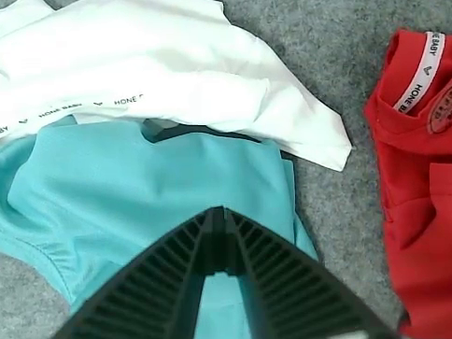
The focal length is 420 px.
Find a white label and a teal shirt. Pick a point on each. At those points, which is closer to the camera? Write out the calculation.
White label: pixel (425, 73), depth ≈ 24.4 cm
Teal shirt: pixel (70, 199), depth ≈ 20.8 cm
Comparison: 20.8 < 24.4
Answer: teal shirt
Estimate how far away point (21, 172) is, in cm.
21.3
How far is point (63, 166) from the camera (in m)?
0.208
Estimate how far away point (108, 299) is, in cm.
9.0
